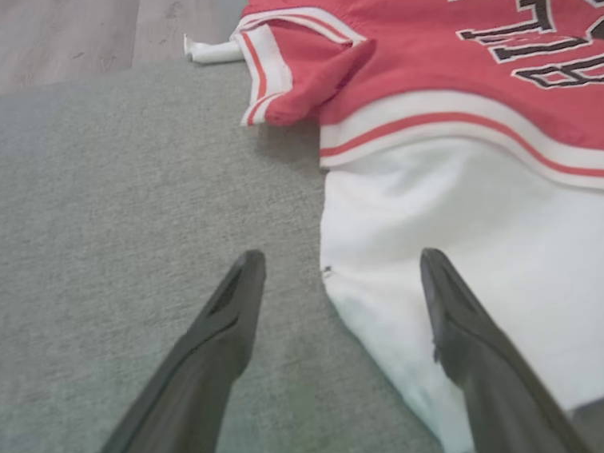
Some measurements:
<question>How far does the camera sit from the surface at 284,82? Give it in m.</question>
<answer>Somewhere near 0.209 m.</answer>
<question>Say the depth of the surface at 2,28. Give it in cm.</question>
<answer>Looks like 126.7 cm.</answer>
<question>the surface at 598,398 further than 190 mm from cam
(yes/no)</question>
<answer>no</answer>
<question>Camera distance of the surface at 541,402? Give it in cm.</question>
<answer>Estimated at 6.1 cm.</answer>
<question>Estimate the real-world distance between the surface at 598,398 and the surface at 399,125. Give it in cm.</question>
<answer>Roughly 9.8 cm in a straight line.</answer>
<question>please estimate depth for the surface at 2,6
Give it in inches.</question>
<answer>55.2 in from the camera.</answer>
